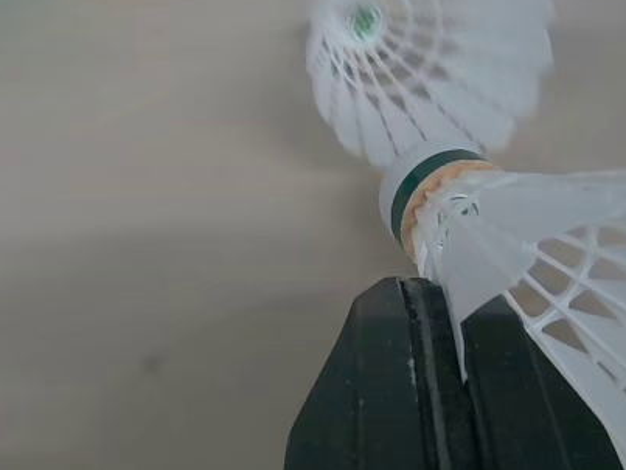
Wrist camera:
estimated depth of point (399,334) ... 71 mm
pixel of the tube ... Not visible
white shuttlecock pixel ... (617,289)
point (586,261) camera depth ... 117 mm
